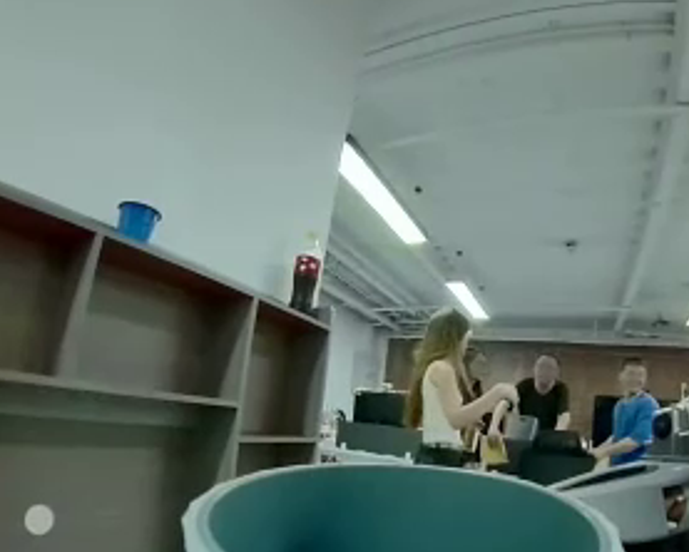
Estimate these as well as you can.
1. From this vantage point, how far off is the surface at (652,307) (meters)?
3.82 meters
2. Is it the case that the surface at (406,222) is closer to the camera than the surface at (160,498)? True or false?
false
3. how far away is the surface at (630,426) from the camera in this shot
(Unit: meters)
1.84 meters
